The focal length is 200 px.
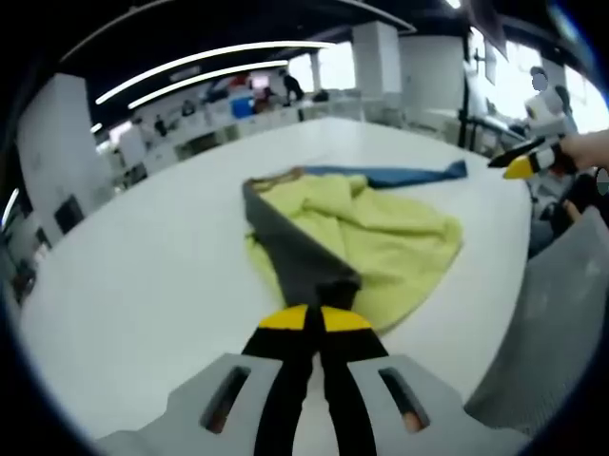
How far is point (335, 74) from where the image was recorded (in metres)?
4.193

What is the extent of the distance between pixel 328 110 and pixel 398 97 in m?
2.172

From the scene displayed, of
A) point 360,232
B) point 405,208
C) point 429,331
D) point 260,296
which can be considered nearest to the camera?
point 429,331

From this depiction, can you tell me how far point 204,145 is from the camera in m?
2.687

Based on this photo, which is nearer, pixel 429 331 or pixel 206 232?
pixel 429 331

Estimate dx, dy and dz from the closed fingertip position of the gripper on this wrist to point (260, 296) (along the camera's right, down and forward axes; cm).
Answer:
(-5.8, 3.6, 9.5)

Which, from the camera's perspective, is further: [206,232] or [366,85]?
[366,85]

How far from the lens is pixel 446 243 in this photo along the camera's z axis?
0.784 feet

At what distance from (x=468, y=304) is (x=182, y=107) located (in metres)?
6.278

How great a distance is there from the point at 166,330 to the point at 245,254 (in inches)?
6.32

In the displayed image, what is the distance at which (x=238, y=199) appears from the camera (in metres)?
0.415

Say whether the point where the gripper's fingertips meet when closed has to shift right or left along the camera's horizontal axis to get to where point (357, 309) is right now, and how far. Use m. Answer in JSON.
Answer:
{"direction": "right", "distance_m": 0.049}

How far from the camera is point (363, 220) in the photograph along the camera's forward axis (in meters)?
0.288

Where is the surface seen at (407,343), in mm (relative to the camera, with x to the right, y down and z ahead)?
(92, 117, 154)

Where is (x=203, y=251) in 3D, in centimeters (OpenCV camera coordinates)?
(-17.7, 4.7, 29.2)

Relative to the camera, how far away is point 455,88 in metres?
2.776

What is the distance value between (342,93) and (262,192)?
2.877m

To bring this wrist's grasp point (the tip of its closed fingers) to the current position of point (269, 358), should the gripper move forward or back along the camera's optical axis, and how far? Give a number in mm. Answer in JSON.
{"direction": "back", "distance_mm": 59}

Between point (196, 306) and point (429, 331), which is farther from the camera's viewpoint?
point (196, 306)

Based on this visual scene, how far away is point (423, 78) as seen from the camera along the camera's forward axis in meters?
3.226

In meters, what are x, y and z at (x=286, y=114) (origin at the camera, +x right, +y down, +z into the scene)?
(-0.317, -1.339, 2.253)

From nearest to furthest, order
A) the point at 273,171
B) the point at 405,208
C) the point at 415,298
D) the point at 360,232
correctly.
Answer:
the point at 415,298
the point at 360,232
the point at 405,208
the point at 273,171

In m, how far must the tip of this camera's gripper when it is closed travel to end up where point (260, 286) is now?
0.126

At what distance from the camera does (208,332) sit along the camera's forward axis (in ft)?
0.595

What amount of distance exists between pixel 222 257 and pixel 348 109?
2.734m

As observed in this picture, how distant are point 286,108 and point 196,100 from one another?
3.958 meters

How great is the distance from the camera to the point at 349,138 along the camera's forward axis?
0.717m
